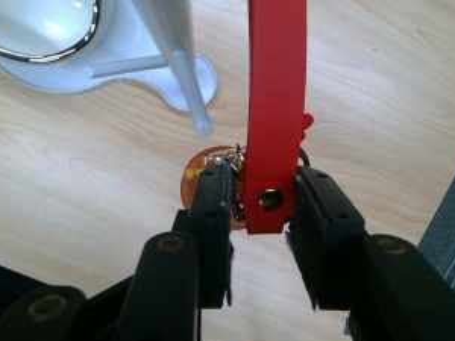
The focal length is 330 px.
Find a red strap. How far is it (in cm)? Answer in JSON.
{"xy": [276, 17], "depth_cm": 8.3}
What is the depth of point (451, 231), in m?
1.163
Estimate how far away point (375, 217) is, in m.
0.386
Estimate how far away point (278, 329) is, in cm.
39.7
